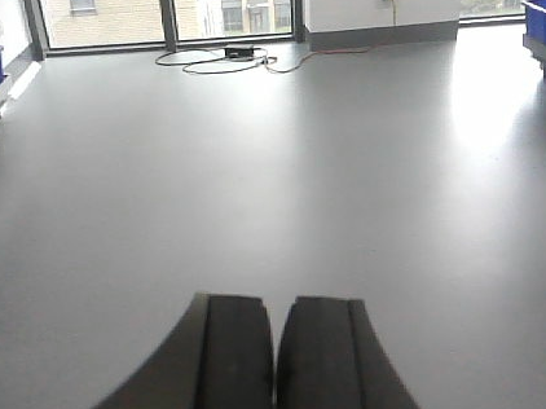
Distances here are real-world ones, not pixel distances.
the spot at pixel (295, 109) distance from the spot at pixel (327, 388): 2.8 m
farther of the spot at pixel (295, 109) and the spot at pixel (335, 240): the spot at pixel (295, 109)
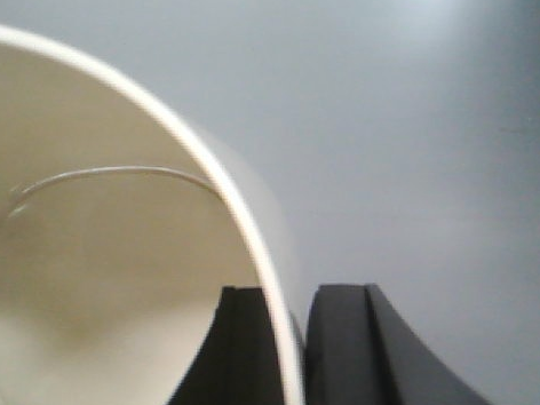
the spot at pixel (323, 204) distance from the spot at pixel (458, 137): 0.4 m
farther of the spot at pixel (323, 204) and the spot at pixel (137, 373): the spot at pixel (323, 204)
